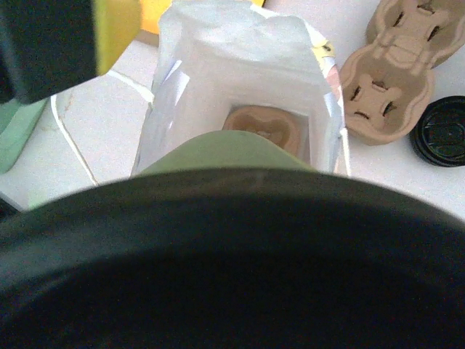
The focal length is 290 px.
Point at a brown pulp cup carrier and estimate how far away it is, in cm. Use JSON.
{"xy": [412, 34], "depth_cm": 36.6}
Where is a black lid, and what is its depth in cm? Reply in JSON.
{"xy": [438, 134], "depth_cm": 37.1}
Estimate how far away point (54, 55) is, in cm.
11.6
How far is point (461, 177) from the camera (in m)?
0.388
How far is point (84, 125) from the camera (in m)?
0.494
